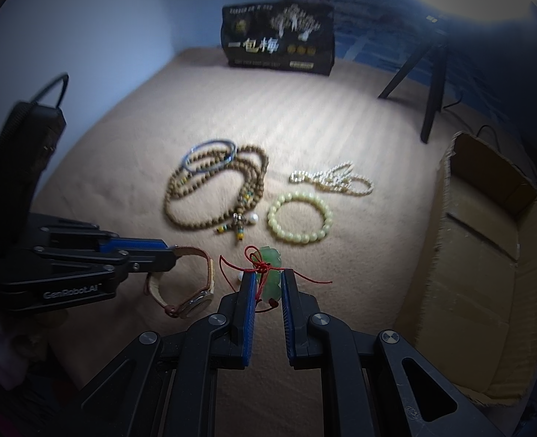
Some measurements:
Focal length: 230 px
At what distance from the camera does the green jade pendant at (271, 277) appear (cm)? 11.9 centimetres
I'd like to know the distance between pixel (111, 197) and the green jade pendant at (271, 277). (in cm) 28.1 centimetres
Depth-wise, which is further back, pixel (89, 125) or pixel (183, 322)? Pixel (89, 125)
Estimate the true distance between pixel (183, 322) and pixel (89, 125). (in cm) 54.0 centimetres
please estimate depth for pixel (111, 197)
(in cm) 27.1 centimetres
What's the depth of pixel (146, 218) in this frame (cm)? 24.4 centimetres
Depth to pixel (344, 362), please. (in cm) 5.6 centimetres
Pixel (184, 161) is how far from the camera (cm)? 28.2 centimetres
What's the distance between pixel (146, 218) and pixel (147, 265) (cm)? 12.0 centimetres
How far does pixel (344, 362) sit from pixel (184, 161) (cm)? 28.9 centimetres
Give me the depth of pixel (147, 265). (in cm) 14.5 centimetres
